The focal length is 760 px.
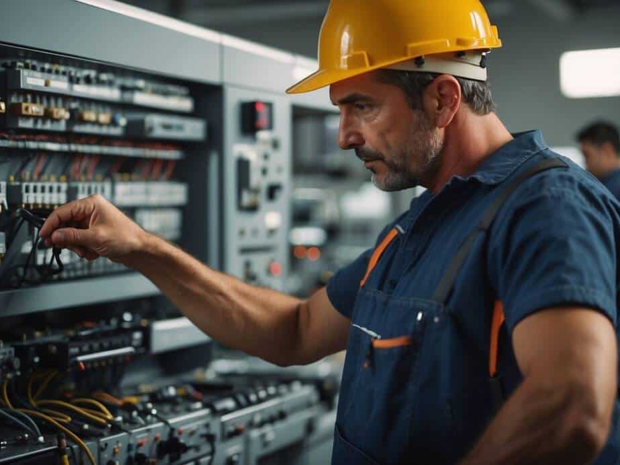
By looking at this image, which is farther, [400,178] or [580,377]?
[400,178]

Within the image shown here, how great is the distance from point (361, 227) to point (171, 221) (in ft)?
19.0

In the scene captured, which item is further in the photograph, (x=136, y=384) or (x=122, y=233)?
(x=136, y=384)

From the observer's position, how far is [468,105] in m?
1.44

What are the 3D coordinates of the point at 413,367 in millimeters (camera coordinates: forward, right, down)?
(1305, 178, 232)

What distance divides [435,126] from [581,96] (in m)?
6.58

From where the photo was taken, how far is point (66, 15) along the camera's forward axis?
1.75m

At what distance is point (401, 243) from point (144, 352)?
925 mm

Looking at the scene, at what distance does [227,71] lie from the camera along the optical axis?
7.64 ft

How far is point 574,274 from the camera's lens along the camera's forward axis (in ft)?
3.54

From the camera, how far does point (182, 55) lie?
6.98ft

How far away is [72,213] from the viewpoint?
1.61m

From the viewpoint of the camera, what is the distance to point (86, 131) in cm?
197

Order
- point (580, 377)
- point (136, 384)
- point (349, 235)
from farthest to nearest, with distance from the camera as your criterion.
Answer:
1. point (349, 235)
2. point (136, 384)
3. point (580, 377)

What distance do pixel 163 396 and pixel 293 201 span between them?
5077 millimetres

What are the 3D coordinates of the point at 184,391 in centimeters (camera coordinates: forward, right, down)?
(219, -36, 46)

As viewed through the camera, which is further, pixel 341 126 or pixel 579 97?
pixel 579 97

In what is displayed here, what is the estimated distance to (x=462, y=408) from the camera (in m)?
1.25

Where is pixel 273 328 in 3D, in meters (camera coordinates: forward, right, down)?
(1.83, -0.09, 0.23)

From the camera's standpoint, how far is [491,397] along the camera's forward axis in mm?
1257

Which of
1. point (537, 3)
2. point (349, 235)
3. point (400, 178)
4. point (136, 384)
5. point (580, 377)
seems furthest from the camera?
point (349, 235)

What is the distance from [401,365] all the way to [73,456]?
0.79m

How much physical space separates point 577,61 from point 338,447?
686 cm
